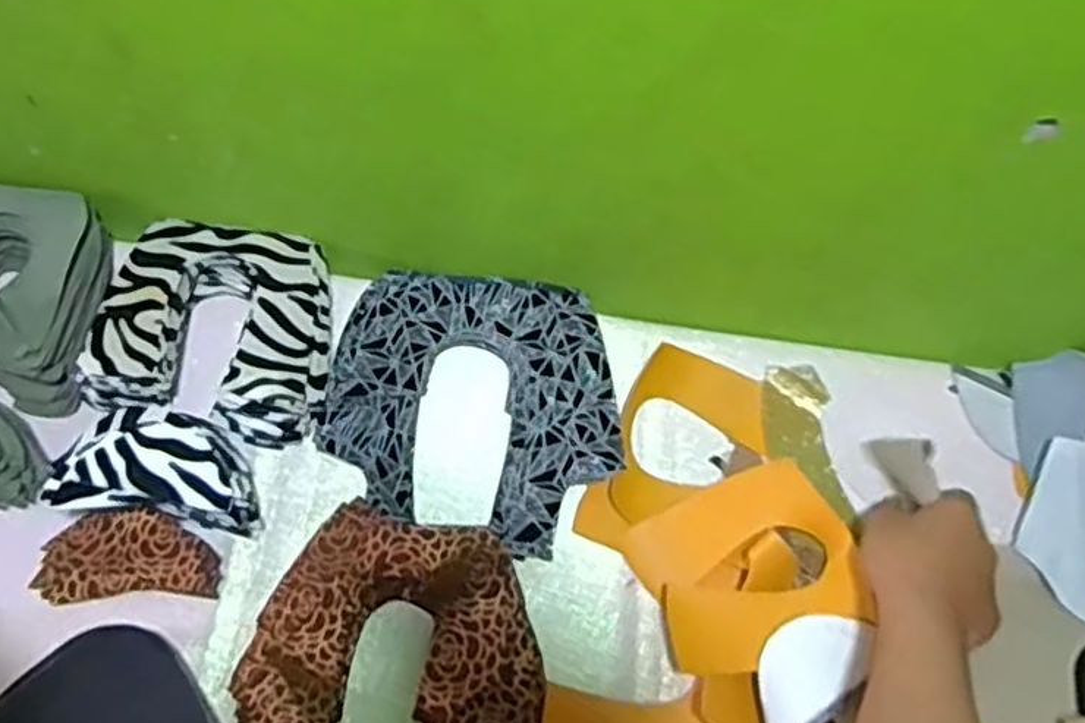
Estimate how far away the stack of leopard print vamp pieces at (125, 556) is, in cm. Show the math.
Endpoints: (28, 584), (221, 576)
Physical size ≈ 12.2 cm
Size in pixels = √((221 - 28)² + (584 - 576)²) = 193 px
Focal length ≈ 920 px
Depth = focal length · physical size / size in pixels = 920 · 12.2 / 193 = 58.2 cm
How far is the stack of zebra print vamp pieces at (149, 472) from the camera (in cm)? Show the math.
Endpoints: (44, 483), (259, 514)
Physical size ≈ 13.6 cm
Size in pixels = √((259 - 44)² + (514 - 483)²) = 217 px
Depth = focal length · physical size / size in pixels = 920 · 13.6 / 217 = 57.7 cm
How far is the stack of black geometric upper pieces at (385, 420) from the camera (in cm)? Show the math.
Endpoints: (317, 416), (617, 414)
Physical size ≈ 20.3 cm
Size in pixels = √((617 - 317)² + (416 - 414)²) = 300 px
Depth = focal length · physical size / size in pixels = 920 · 20.3 / 300 = 62.3 cm
